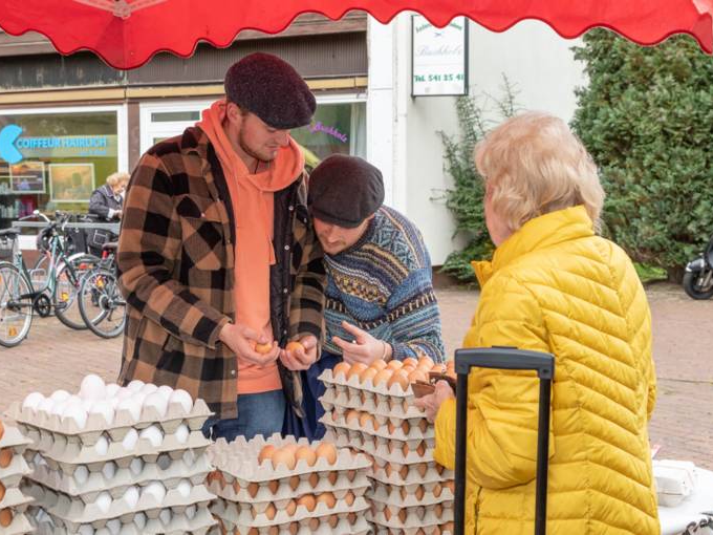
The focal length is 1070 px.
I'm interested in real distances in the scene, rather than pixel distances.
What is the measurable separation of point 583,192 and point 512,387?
0.52 metres

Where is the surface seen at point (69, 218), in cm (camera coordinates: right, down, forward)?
(-343, -58, 1287)

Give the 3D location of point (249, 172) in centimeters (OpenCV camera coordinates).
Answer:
(-37, -32, 366)

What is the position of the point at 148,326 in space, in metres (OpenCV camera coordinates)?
(-0.69, 0.20, 3.56)

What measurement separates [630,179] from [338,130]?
434 centimetres

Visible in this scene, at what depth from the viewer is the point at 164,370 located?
355 centimetres

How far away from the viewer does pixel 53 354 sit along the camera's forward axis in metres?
10.8

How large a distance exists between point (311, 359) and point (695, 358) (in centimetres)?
772

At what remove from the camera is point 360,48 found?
15446 millimetres

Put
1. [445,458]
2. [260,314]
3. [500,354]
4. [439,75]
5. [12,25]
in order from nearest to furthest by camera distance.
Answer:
[500,354] < [445,458] < [260,314] < [12,25] < [439,75]

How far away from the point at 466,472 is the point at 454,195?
1404cm

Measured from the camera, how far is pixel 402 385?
3.19m

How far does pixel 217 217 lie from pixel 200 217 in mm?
56

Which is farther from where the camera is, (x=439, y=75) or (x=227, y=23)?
(x=439, y=75)

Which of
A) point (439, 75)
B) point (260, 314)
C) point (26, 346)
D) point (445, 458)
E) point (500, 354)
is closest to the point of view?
point (500, 354)

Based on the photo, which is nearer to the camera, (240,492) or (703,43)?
(240,492)

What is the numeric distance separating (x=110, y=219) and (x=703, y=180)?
8.07 meters

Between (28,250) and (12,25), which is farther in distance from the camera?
(28,250)

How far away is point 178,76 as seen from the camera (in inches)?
649

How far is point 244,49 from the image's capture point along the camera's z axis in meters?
16.3

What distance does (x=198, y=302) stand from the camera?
11.3ft

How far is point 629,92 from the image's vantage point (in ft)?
50.0

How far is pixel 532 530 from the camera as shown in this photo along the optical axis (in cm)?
256
